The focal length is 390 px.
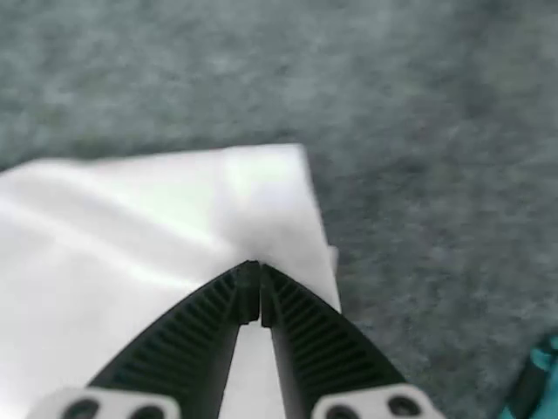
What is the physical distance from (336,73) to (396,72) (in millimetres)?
17

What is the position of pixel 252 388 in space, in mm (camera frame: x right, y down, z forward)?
(-12, 59, 132)

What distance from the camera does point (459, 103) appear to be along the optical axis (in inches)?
4.57

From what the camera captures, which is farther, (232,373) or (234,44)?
(232,373)

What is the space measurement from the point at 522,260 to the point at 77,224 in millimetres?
140

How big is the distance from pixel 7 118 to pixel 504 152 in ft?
0.47

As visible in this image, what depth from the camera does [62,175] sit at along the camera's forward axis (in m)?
0.11

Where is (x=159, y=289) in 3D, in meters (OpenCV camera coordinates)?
(-0.040, 0.025, 0.123)

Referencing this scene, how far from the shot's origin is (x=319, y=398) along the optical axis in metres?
0.08

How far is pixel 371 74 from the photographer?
11.3 centimetres

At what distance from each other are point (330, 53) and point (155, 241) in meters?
0.07

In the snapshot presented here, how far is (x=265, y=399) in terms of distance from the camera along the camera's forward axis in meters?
0.13

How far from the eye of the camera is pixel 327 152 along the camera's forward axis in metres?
0.12

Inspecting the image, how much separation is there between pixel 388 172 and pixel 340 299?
4.3 cm

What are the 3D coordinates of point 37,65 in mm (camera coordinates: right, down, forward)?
(-68, -39, 107)

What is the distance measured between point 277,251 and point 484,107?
0.245 feet

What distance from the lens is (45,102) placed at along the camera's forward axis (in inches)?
4.30

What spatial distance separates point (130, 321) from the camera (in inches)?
4.89

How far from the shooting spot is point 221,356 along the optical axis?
96mm
